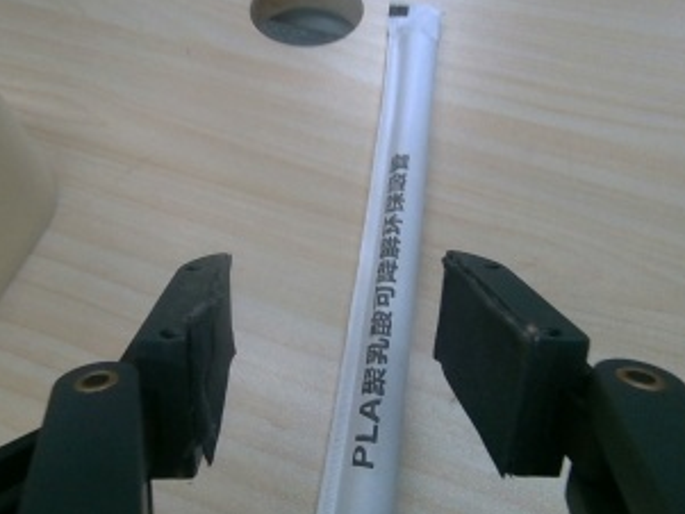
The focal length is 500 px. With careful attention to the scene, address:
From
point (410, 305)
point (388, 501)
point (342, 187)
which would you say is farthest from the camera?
point (342, 187)

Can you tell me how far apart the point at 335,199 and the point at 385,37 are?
8.4 cm

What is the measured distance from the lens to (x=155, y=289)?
15.2 cm

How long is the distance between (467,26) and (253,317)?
0.156 metres

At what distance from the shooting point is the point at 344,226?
0.167m

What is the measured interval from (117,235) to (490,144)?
0.447ft

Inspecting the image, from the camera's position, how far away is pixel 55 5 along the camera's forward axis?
208 mm

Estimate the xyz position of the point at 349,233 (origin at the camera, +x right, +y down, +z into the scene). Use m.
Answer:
(0.002, -0.008, 0.166)

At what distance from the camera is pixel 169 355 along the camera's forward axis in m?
0.068

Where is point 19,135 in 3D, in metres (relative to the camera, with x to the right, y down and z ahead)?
(-0.098, -0.037, 0.139)

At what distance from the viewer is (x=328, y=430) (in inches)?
5.42

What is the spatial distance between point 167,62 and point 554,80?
15.5 cm

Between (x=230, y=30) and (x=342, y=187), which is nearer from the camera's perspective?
(x=342, y=187)

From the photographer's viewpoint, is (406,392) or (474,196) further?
(474,196)

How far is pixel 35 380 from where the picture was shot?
0.137m

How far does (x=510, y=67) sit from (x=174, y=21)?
14.3 centimetres

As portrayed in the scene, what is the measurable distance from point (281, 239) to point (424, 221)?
4.9 cm

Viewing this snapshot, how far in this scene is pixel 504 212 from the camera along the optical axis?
0.571 feet

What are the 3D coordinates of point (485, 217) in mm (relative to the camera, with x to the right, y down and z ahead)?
(48, -13, 173)

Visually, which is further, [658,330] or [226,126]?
[226,126]

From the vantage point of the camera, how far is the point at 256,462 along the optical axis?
0.133 meters

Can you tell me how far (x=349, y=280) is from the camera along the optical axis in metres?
0.158

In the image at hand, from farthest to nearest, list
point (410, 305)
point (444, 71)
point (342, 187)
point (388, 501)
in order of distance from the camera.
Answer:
point (444, 71) → point (342, 187) → point (410, 305) → point (388, 501)
